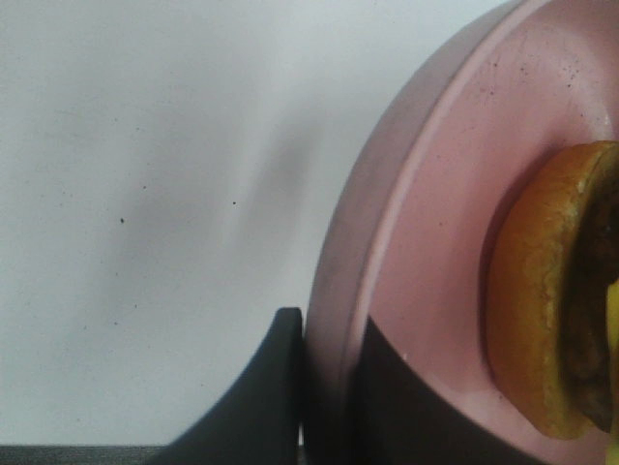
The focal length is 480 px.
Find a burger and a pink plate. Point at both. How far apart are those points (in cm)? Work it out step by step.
Burger: at (556, 291), depth ≈ 14.2 cm
Pink plate: at (426, 213), depth ≈ 13.8 cm
Difference across the image ≈ 4.5 cm
Depth difference = 14.2 - 13.8 = 0.4 cm
Straight-line distance = sqrt(difference across the image^2 + depth difference^2) = sqrt(4.5^2 + 0.4^2) = 4.5 cm
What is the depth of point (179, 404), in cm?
23.8
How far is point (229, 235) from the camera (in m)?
0.249
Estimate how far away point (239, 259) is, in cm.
25.2
